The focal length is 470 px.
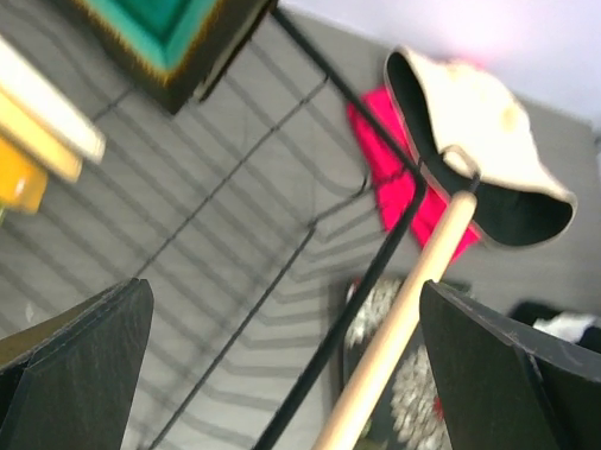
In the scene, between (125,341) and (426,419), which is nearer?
(125,341)

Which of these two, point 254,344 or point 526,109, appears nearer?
point 254,344

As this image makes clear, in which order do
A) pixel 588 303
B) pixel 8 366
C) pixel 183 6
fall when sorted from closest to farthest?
pixel 8 366 → pixel 183 6 → pixel 588 303

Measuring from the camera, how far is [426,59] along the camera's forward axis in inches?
23.52

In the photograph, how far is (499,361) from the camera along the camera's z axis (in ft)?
0.307

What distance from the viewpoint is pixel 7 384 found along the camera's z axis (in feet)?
0.239

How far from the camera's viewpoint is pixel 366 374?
256 mm

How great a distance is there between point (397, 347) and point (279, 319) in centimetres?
19.9

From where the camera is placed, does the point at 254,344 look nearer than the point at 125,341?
No

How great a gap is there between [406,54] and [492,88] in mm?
153

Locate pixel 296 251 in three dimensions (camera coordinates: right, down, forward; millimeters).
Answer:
(-4, 27, 477)

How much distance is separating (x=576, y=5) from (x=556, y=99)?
23.2 cm

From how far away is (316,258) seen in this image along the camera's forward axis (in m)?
0.490

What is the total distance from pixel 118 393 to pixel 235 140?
378 millimetres

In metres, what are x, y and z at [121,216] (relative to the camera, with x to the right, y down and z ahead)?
(-0.153, -0.007, 0.396)

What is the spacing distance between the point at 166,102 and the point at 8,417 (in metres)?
0.377

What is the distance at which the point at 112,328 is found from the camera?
0.379 ft

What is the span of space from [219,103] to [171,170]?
0.093 metres

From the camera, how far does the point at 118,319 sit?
0.119 meters

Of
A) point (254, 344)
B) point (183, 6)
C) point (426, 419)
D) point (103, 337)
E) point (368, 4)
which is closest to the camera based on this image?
point (103, 337)

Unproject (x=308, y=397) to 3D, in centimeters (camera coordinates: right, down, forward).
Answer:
(0.7, 16.6, 44.7)

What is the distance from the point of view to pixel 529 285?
0.654 metres

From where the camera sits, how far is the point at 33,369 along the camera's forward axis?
3.15 inches
